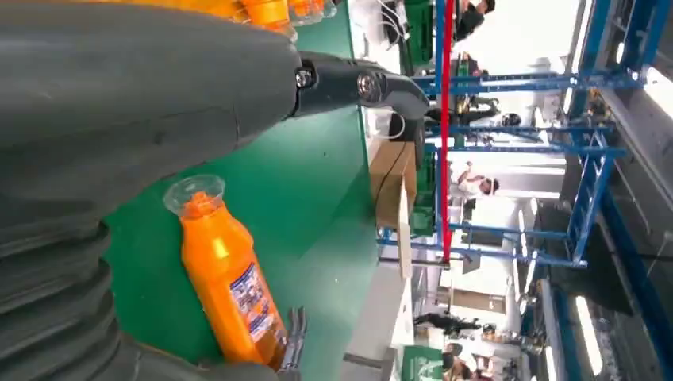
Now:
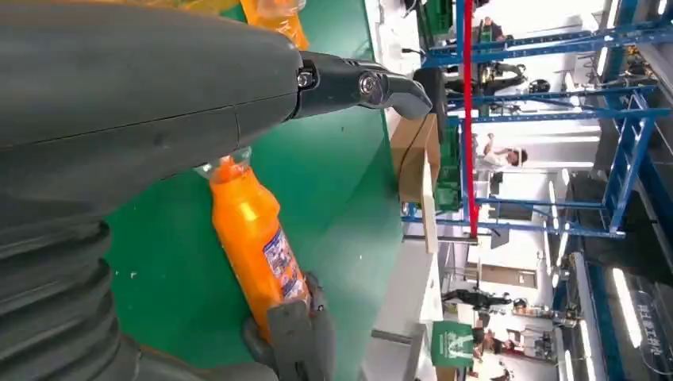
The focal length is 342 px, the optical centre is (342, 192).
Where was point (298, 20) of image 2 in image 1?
hidden
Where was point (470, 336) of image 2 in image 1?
[440, 362]
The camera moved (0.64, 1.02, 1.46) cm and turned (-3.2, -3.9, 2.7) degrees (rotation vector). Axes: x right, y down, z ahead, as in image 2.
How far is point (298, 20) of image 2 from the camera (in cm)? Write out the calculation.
Same point in image 1: hidden, so can't triangulate
Depth by eye ≈ 50.8 cm
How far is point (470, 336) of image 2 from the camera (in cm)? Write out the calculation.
Same point in image 1: (440, 362)
Lens distortion: small
Corrected for the turn = (440, 362) rotated by (3.2, 3.9, -2.7) degrees = (470, 337)
Disparity in y = 337 - 336 = 1 px, too small to triangulate
Depth by eye ≈ 178.3 cm
